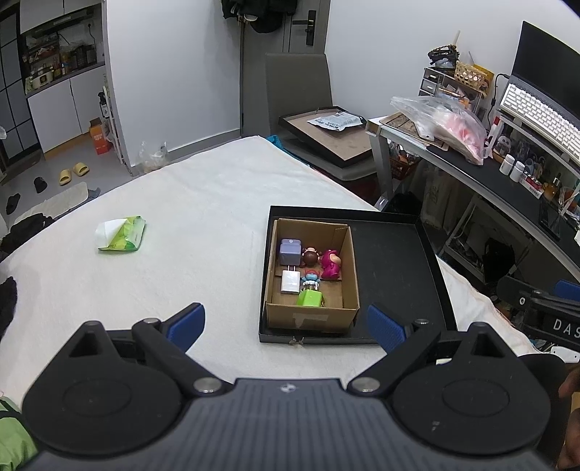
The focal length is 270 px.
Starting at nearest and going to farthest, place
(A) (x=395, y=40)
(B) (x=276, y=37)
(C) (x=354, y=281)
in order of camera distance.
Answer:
(C) (x=354, y=281) → (A) (x=395, y=40) → (B) (x=276, y=37)

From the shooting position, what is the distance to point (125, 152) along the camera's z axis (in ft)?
4.76

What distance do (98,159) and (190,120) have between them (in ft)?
2.85

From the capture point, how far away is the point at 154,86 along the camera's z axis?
1.28 meters

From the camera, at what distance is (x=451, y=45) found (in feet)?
1.94

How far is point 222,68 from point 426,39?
1298 mm

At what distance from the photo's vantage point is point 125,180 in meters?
1.49

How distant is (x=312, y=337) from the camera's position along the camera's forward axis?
0.45 meters

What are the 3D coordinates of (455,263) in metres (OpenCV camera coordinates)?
(0.707, 0.090, 0.974)

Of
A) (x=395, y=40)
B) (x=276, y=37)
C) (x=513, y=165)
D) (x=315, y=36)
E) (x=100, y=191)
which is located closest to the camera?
(x=513, y=165)

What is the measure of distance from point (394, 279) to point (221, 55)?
1.70 metres

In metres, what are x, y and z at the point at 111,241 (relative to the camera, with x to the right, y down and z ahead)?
(-0.415, 0.000, 0.540)

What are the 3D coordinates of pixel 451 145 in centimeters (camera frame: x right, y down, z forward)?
(41.2, -24.2, 55.5)

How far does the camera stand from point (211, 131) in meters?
1.75

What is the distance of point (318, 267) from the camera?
55.3 cm

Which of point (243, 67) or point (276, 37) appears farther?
point (243, 67)

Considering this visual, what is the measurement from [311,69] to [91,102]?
2.16 meters

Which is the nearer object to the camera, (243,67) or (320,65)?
(320,65)

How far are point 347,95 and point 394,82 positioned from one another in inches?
10.46

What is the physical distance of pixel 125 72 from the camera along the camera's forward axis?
1104 millimetres

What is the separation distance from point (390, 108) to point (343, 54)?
1.133 ft

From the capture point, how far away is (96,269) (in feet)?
1.69

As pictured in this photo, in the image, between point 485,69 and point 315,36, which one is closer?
point 485,69
